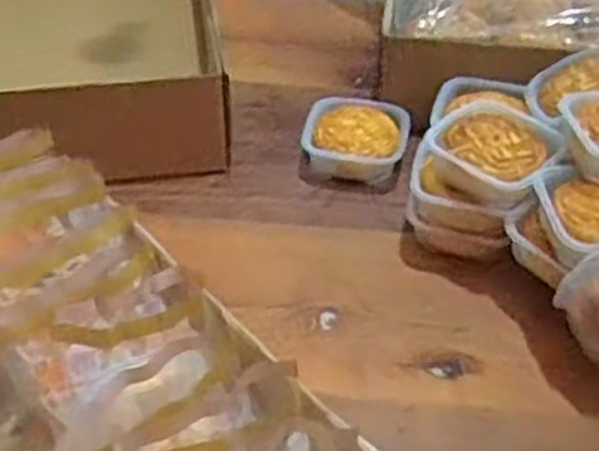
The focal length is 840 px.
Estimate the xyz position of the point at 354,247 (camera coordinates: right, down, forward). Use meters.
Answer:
(0.040, 0.016, 0.608)

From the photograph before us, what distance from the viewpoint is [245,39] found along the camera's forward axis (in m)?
0.94

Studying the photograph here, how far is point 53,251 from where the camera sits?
0.49 meters

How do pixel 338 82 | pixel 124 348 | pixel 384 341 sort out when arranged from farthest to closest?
pixel 338 82, pixel 384 341, pixel 124 348

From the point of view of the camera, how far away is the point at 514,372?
53.0 cm

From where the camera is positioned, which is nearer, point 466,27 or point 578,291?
point 578,291

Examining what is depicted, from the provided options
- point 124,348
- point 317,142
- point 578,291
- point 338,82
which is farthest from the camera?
point 338,82

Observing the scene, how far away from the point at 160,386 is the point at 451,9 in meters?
0.44

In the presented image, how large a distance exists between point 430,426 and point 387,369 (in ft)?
0.16

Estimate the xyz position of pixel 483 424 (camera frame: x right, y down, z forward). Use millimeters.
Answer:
(110, 120, 506)

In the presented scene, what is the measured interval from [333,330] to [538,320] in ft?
0.44

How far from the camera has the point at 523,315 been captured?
561mm

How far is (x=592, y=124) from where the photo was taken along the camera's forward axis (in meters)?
0.53

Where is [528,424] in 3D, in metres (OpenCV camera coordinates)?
(0.137, 0.120, 0.504)

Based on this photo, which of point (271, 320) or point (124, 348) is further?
point (271, 320)

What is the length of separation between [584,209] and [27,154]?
1.128ft

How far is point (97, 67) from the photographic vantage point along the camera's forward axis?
32.49 inches

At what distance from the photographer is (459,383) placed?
0.53 metres

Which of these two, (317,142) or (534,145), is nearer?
(534,145)

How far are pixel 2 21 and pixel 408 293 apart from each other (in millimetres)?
463

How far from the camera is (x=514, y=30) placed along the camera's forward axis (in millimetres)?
677

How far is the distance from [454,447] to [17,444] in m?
0.25

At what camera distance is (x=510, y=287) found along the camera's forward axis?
0.57 meters
